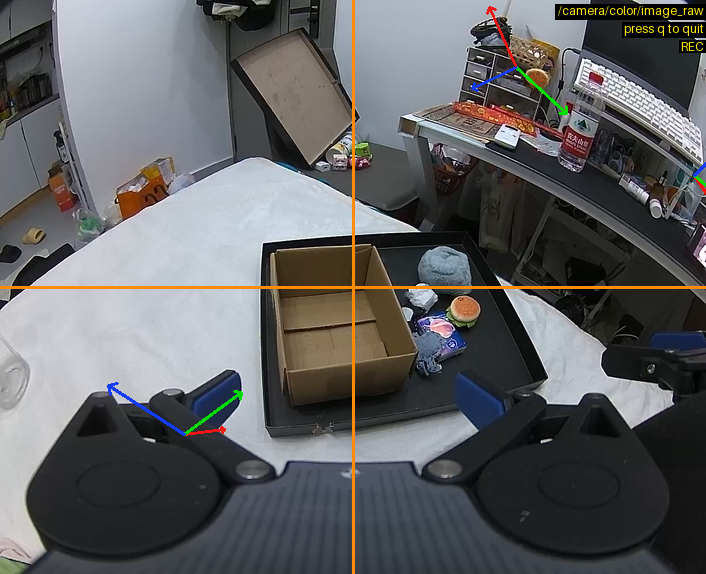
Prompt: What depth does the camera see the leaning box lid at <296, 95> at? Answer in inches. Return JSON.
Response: {"value_in": 34.8}

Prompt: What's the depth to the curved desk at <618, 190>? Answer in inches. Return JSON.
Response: {"value_in": 20.4}

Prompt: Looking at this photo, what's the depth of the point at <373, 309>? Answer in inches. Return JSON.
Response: {"value_in": 20.1}

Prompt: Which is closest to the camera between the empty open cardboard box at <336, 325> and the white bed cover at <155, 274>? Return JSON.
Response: {"value": "empty open cardboard box"}

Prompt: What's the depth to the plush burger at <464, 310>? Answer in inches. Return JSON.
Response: {"value_in": 20.0}

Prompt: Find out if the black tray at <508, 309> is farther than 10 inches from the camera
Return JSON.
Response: {"value": true}

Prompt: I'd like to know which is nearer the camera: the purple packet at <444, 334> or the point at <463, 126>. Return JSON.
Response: {"value": "purple packet at <444, 334>"}

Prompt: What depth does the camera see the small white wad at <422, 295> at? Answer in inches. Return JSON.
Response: {"value_in": 20.9}

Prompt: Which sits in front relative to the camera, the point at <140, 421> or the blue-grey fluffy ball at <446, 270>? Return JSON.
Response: {"value": "point at <140, 421>"}

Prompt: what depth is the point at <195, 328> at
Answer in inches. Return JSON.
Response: {"value_in": 19.2}

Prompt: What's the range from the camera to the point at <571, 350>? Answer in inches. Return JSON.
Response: {"value_in": 19.4}

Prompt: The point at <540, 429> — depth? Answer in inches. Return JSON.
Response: {"value_in": 3.1}

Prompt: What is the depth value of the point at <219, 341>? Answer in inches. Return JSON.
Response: {"value_in": 18.6}

